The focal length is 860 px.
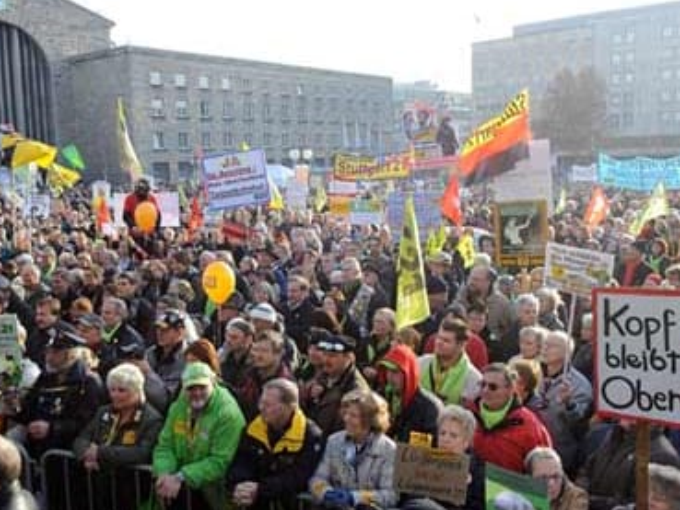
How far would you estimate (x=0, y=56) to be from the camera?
5707cm

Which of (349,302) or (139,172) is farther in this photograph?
(139,172)

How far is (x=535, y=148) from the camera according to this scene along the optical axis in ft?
33.1

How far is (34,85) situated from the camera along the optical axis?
59.0 m

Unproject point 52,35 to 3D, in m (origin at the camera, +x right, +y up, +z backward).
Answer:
(-20.13, 15.36, -59.28)

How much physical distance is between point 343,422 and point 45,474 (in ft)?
7.13

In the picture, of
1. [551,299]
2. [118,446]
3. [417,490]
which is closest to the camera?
[417,490]

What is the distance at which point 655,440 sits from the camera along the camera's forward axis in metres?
5.13

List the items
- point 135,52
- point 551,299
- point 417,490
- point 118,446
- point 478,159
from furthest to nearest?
point 135,52
point 478,159
point 551,299
point 118,446
point 417,490

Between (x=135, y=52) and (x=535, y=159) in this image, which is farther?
(x=135, y=52)

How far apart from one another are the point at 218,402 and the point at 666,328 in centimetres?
274

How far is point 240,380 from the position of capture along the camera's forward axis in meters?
6.95

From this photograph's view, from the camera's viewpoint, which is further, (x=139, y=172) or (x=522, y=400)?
(x=139, y=172)

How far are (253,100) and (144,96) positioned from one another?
38.2ft

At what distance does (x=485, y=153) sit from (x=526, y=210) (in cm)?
127

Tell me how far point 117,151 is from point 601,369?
59019mm

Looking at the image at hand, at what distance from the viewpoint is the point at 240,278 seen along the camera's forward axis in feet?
37.2

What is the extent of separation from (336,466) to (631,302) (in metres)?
1.94

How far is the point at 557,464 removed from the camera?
4488 millimetres

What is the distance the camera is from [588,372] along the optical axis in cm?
746

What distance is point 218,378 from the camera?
6.49 meters

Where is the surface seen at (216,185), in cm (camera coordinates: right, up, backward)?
(-205, 116, -1416)

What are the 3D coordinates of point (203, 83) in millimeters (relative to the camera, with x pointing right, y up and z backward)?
(-10576, 13277, -66197)
